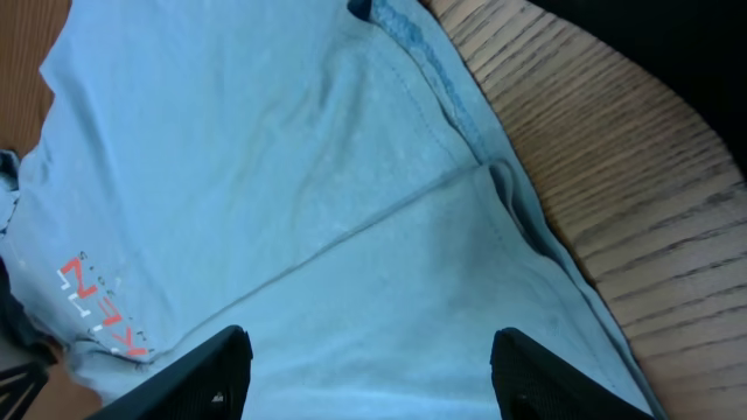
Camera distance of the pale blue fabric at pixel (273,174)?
21.8 centimetres
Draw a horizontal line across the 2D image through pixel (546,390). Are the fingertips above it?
yes
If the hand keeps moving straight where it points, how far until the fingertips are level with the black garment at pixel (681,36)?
5.3 centimetres
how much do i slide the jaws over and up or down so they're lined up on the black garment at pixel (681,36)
9.3 centimetres to the right, 7.1 centimetres up
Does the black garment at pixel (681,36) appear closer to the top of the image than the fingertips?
yes
